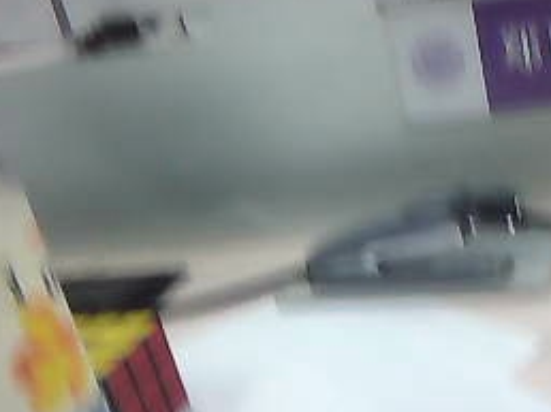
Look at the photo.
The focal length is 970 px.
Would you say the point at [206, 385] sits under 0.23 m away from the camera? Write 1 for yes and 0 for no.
0

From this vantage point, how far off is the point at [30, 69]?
Estimated at 77.3 cm.

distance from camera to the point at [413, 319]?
Depth: 57.3 cm.

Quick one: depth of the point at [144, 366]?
51.3 cm or so.

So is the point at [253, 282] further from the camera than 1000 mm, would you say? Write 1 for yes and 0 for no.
0

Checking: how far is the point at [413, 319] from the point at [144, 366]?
Straight line: 16.0 cm.

